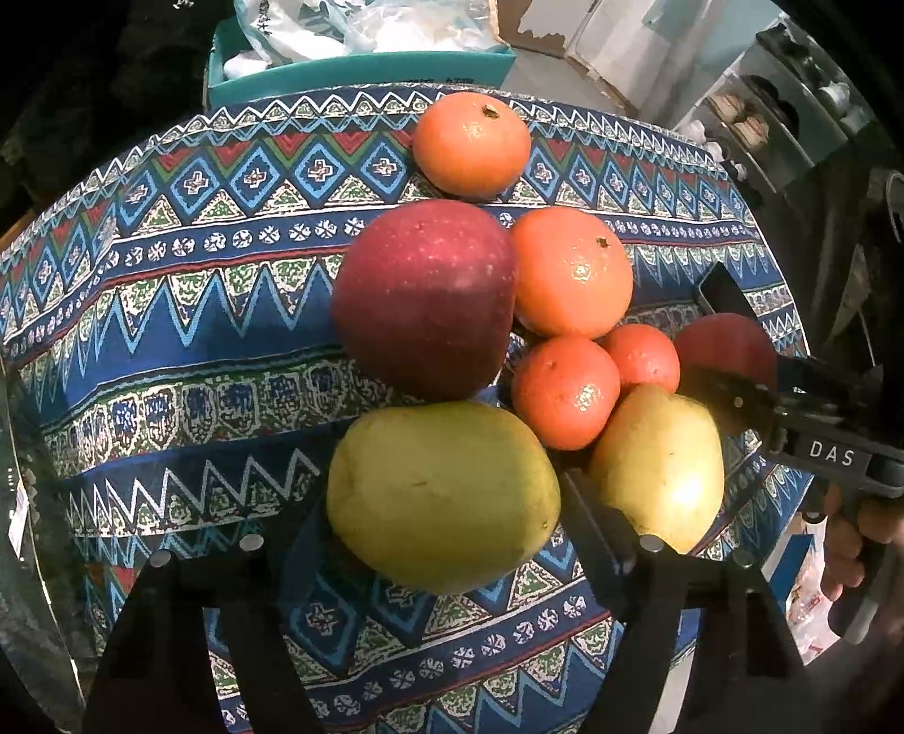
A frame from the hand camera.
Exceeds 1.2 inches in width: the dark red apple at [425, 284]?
yes
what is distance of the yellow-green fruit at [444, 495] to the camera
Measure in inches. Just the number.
3
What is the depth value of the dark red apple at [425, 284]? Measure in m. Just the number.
0.09
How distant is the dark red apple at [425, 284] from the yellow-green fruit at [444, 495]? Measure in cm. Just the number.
5
